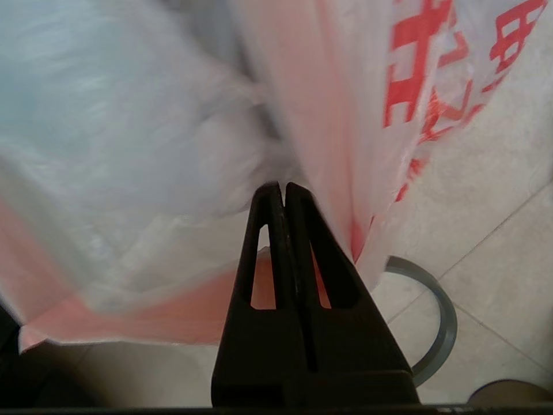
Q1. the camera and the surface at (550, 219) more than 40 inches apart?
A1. No

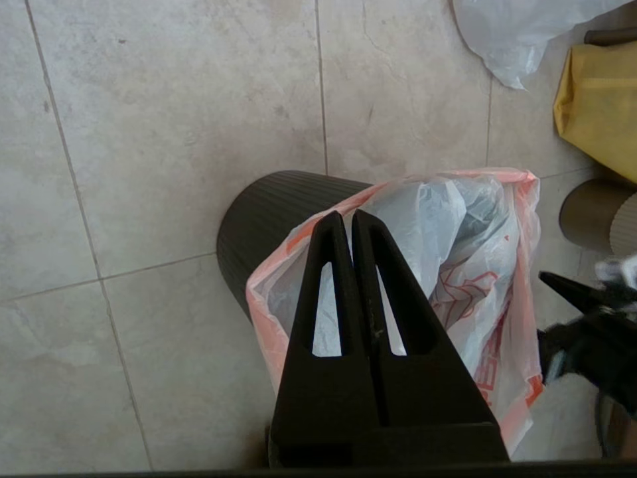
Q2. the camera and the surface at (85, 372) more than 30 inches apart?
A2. No

